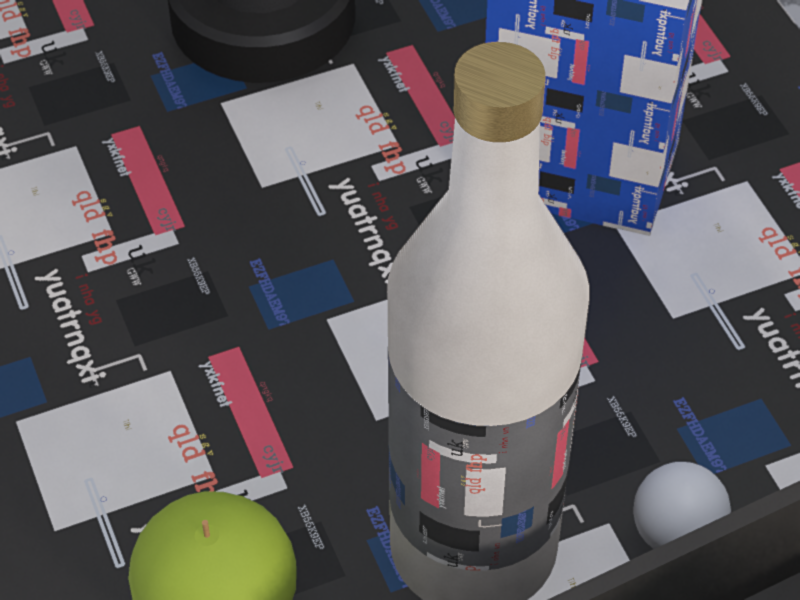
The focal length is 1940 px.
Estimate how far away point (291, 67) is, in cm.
104.2
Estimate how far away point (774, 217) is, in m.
0.993
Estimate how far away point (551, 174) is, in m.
0.971
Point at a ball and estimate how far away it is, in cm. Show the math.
Position in the image: (678, 502)
Endpoints: (634, 518), (718, 479)
Size in pixels = √((718 − 634)² + (518 − 479)²) = 93 px
True size ≈ 4.1 cm
Distance from the camera = focal length × true size / size in pixels = 1940 × 4.1 / 93 = 85.5 cm
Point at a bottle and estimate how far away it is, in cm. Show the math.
Position in the image: (484, 353)
Endpoints: (388, 321), (585, 321)
Size in pixels = 585 − 388 = 197 px
True size ≈ 7.3 cm
Distance from the camera = focal length × true size / size in pixels = 1940 × 7.3 / 197 = 71.9 cm
